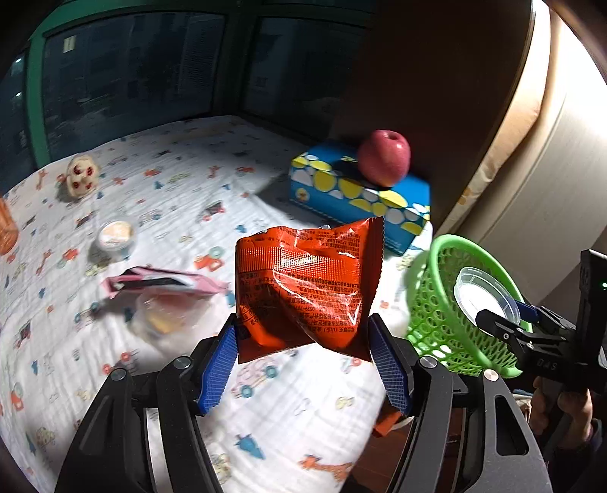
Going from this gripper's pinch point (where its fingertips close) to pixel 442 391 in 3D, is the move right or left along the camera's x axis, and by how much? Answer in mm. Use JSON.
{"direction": "right", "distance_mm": 44}

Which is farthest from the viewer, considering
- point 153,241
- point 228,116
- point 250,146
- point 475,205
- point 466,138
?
point 475,205

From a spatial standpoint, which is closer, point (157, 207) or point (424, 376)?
point (424, 376)

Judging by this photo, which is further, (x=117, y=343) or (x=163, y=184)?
(x=163, y=184)

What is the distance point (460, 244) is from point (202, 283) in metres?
0.422

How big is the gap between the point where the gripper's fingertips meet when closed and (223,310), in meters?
0.145

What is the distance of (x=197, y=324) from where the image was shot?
22.5 centimetres

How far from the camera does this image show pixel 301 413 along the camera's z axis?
18.4cm

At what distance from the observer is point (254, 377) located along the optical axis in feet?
0.665

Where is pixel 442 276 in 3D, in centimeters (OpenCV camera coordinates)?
(28.4, 3.7, 41.5)

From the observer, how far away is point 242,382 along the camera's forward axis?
0.197 meters

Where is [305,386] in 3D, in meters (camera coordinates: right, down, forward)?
(0.002, 0.126, 0.204)

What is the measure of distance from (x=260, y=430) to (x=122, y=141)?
0.689 meters

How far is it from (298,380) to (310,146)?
589mm

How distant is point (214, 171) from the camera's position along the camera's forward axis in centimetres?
42.6

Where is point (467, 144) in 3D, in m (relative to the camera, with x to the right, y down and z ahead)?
(0.303, -0.208, 0.312)

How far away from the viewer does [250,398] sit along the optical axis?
18.7cm

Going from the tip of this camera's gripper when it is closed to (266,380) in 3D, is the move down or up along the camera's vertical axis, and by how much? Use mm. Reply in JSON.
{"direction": "down", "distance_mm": 84}

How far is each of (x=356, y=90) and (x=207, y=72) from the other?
1.690ft

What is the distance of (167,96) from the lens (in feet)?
1.560

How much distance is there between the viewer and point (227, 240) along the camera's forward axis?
0.314 meters

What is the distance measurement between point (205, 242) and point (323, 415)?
0.259 meters

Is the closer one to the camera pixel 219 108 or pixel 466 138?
pixel 466 138

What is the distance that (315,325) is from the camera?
0.334ft

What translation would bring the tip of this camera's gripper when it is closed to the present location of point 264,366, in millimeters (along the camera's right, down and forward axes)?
(-38, 73, 82)

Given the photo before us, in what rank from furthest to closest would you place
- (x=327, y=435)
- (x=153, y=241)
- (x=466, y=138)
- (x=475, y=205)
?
1. (x=475, y=205)
2. (x=466, y=138)
3. (x=153, y=241)
4. (x=327, y=435)

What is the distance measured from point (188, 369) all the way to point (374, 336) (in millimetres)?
82
